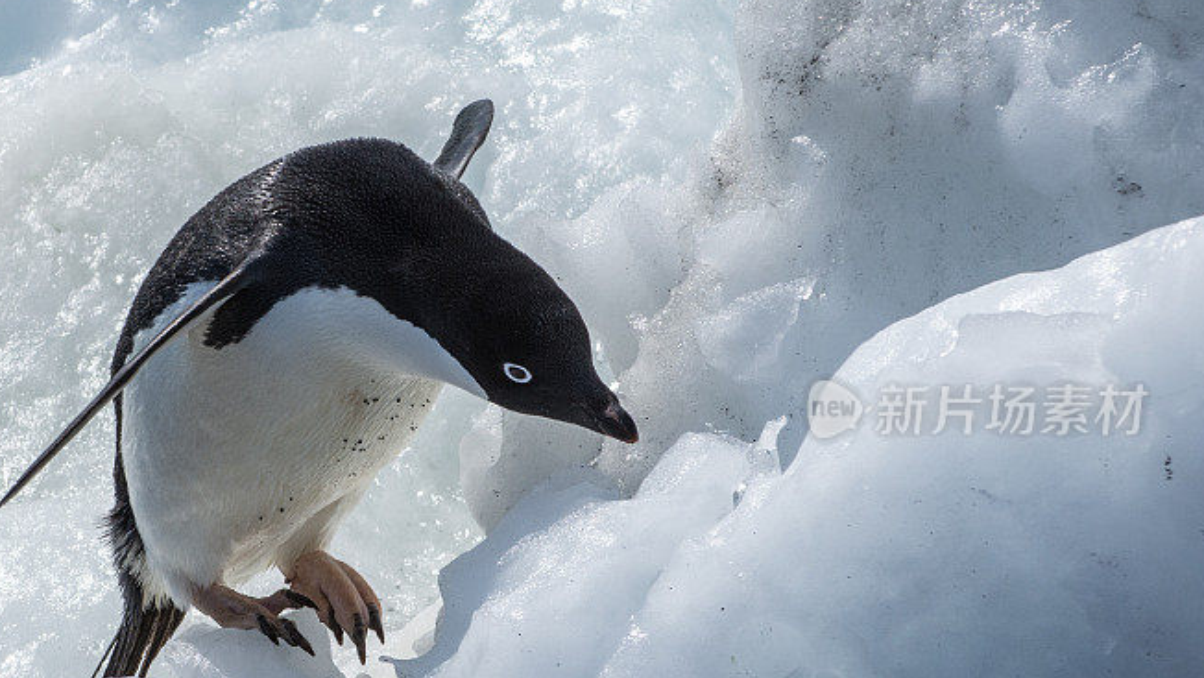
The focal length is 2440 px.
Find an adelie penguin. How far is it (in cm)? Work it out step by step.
Location: (313, 377)
Opposite edges: (96, 671), (490, 106)
Apparent span = √((490 − 96)² + (671 − 106)²) = 689 px
Real span ≈ 53.0 cm
Depth = focal length × real span / apparent span = 2440 × 53.0 / 689 = 187.7 cm
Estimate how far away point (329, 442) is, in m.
1.932
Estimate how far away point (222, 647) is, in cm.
176.5
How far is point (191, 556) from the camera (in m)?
1.991
